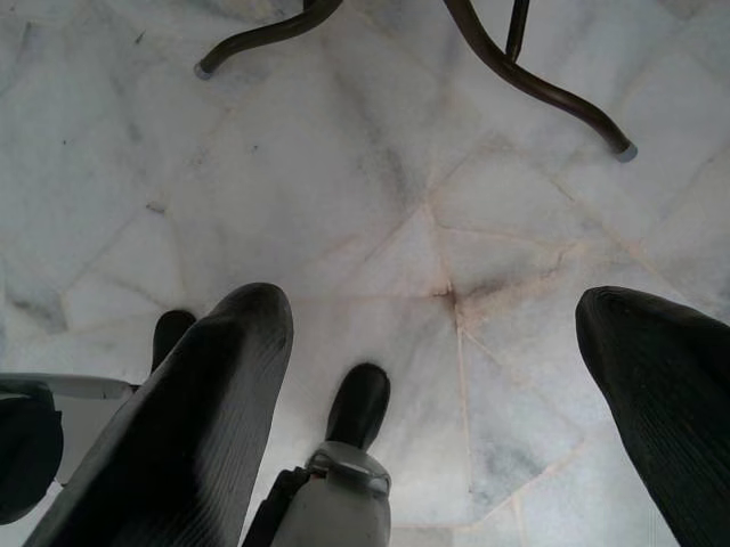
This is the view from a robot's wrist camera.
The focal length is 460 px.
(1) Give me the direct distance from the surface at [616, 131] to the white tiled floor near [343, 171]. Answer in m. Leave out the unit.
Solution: 0.371
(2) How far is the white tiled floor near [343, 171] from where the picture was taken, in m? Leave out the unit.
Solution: 0.681
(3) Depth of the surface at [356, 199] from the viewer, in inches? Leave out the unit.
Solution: 26.6
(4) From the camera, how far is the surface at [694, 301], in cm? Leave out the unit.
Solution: 62.9
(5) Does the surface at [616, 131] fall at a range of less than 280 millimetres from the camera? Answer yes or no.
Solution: no
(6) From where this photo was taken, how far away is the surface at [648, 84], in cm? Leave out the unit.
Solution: 66.0
